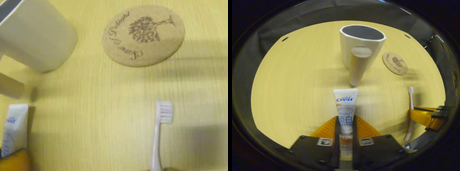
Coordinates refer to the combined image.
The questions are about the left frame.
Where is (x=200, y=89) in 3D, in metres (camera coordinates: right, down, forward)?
(0.074, 0.002, 0.141)

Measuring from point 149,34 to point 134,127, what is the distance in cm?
10.6

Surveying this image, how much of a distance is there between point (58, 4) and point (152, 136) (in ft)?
0.917

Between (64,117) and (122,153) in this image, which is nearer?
(122,153)

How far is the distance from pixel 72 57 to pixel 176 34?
11.6 cm

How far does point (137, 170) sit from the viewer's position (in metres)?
0.133

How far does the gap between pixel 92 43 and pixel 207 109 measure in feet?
0.474

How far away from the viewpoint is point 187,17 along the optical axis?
0.574 feet

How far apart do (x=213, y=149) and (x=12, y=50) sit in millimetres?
203

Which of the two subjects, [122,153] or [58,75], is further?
[58,75]

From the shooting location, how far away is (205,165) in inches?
4.55

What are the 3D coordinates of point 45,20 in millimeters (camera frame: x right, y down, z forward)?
(-67, -72, 150)

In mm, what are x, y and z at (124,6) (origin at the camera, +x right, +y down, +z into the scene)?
(8, -117, 211)

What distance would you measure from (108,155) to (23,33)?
0.144 meters

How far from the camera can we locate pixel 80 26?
0.220 meters

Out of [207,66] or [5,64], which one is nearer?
[207,66]

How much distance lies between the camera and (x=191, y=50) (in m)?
0.158

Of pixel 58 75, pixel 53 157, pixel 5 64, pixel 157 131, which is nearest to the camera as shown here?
pixel 157 131

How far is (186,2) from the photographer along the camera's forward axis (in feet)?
0.608

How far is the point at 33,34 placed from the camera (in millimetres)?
146

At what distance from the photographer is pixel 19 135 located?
0.172 meters

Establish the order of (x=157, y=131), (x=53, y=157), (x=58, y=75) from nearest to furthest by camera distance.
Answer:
(x=157, y=131) → (x=53, y=157) → (x=58, y=75)

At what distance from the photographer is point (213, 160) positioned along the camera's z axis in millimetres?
115
